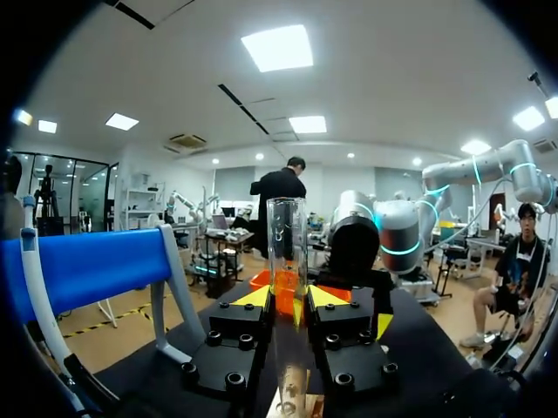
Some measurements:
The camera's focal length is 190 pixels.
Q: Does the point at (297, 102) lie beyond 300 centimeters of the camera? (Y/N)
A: N
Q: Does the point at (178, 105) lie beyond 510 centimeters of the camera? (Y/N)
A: N
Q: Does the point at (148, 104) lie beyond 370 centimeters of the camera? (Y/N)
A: N
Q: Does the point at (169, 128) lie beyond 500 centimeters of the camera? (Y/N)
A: N
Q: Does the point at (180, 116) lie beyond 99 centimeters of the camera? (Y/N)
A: Y
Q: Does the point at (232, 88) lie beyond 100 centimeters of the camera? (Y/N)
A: Y
